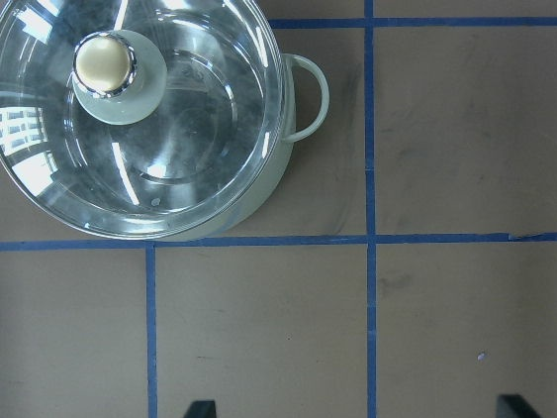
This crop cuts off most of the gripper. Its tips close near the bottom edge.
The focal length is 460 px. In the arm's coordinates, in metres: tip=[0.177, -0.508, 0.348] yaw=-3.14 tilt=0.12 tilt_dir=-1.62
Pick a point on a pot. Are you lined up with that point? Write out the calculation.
Pot: pixel (148, 109)
Going straight down, the gripper lands at: (329, 299)
Gap right in the image ≈ -0.134 m
Gap up in the image ≈ 0.159 m
Image right, in the arm's axes = (cos(yaw), sin(yaw)) = (cos(-3.14), sin(-3.14)) = (-1.000, -0.002)
Image up, in the arm's axes = (-sin(yaw), cos(yaw)) = (0.002, -1.000)
Move = gap right × image right + gap up × image up = -0.134 × (-1.000, -0.002) + 0.159 × (0.002, -1.000) = (0.134, -0.159) m
New position = tip + move = (0.177, -0.508) + (0.134, -0.159) = (0.311, -0.667) m
Distance to move = √(0.134² + (-0.159)²) = 0.208 m
Lined up (within 0.02 m)? 0.208 ≥ 0.02, so no
